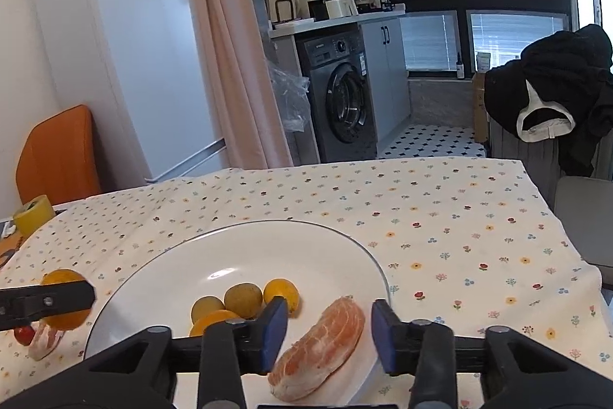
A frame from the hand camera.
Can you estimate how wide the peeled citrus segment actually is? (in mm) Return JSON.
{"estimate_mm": 26}

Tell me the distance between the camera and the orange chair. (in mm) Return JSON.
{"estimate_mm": 968}

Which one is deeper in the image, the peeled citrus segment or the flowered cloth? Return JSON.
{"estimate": "flowered cloth"}

